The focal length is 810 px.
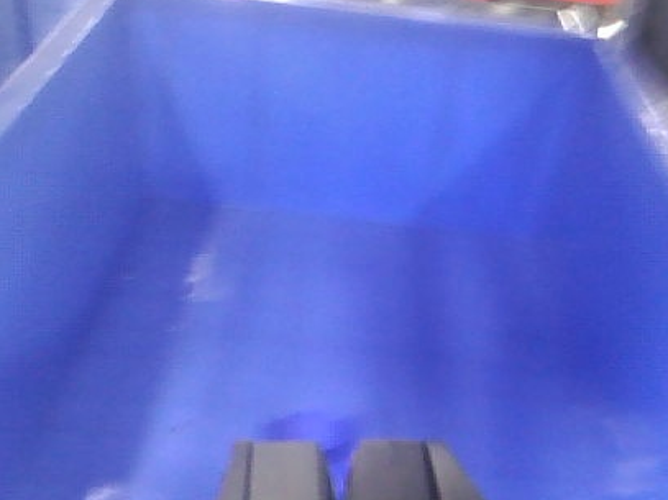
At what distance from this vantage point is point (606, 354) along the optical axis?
46.1cm

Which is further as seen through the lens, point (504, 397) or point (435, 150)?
point (435, 150)

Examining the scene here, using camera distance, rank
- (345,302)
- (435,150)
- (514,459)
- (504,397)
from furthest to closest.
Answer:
(435,150), (345,302), (504,397), (514,459)

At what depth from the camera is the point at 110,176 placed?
1.803ft

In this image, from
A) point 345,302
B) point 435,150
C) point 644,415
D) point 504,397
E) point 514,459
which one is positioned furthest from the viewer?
point 435,150

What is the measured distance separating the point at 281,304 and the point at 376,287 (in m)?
0.07

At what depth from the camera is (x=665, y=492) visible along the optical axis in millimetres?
372

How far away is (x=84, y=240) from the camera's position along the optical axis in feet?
1.66

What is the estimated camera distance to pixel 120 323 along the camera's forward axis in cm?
52.4

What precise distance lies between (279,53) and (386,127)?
3.65 inches

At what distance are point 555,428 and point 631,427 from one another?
0.233ft

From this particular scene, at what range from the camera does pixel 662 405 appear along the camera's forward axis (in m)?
0.39

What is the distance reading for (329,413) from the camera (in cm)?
47.4

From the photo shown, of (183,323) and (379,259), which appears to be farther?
(379,259)

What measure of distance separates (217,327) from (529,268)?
0.24 m

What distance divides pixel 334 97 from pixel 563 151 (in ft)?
0.55

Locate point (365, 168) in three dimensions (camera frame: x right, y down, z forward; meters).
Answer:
(0.024, -0.062, 0.621)

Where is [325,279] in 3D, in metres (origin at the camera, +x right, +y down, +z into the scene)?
(-0.005, 0.021, 0.582)

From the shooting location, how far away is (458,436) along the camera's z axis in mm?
470

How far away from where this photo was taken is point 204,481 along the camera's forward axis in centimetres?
42.9

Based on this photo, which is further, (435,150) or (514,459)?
(435,150)

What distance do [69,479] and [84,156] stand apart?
0.19 meters

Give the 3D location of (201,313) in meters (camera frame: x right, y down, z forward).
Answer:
(-0.087, 0.042, 0.539)
